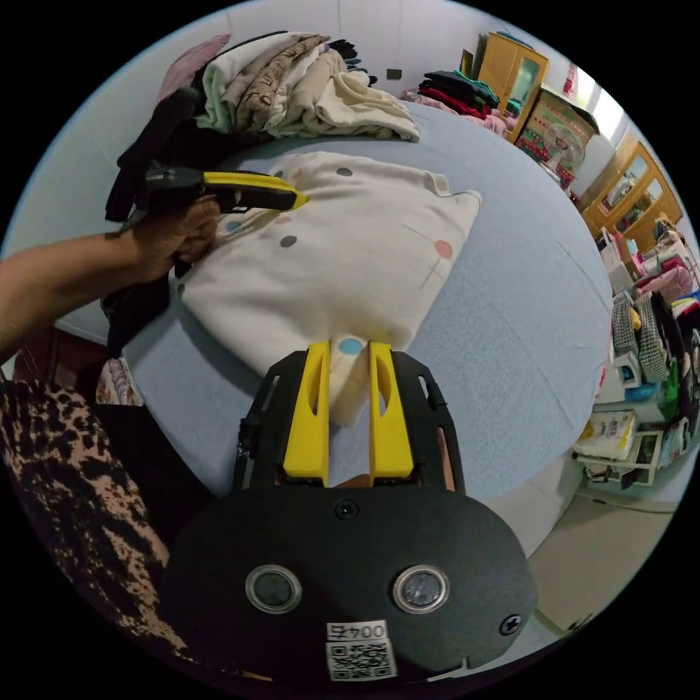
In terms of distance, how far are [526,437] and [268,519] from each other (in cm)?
26.3

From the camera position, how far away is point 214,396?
19.1 centimetres

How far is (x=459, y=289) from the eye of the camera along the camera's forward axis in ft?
0.682

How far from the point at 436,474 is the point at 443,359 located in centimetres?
15.3

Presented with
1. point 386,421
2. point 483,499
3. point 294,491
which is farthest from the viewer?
point 483,499

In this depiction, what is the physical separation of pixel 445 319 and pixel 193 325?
298mm

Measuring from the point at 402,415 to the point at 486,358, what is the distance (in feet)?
0.555

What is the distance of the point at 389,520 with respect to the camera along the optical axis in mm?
42

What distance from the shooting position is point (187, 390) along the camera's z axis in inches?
7.68

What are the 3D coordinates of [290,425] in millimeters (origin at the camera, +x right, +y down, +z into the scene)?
(-23, 26, 74)

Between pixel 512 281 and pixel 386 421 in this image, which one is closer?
pixel 386 421

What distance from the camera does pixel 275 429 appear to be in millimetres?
72

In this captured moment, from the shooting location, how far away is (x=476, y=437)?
174 mm

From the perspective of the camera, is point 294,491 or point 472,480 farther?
point 472,480

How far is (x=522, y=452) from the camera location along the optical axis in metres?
0.167

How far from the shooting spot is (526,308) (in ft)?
0.644

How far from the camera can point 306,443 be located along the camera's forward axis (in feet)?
0.224

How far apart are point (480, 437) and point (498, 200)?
0.378 m

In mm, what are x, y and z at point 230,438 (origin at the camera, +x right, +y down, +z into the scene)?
(-128, 87, 184)

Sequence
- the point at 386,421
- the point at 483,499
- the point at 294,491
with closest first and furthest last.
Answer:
the point at 294,491 < the point at 386,421 < the point at 483,499

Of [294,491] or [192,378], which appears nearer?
[294,491]

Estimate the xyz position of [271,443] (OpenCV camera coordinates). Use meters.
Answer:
(-0.029, 0.032, 0.067)
